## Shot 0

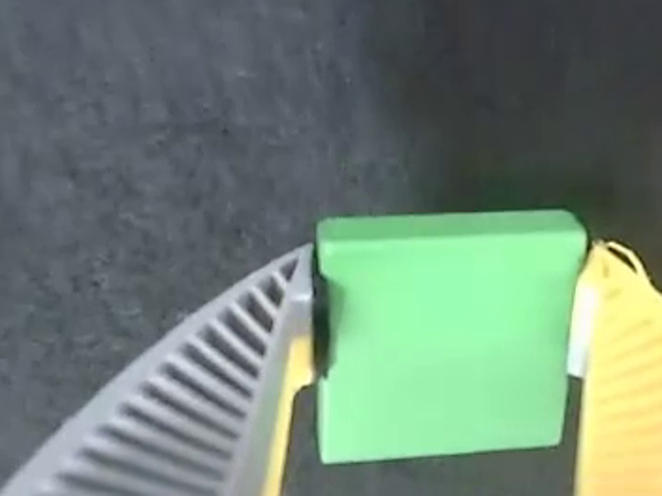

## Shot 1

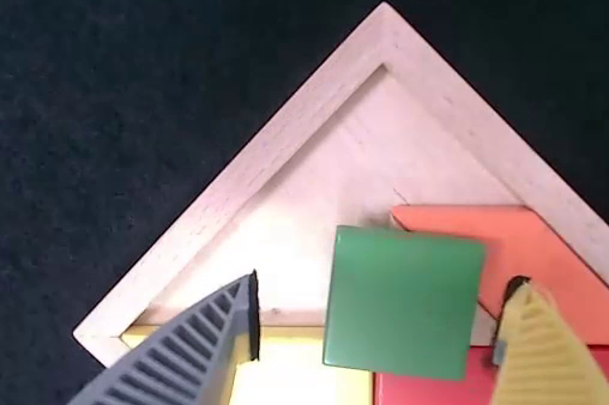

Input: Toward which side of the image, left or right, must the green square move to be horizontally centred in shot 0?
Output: left
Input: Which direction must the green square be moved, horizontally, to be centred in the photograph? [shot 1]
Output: left
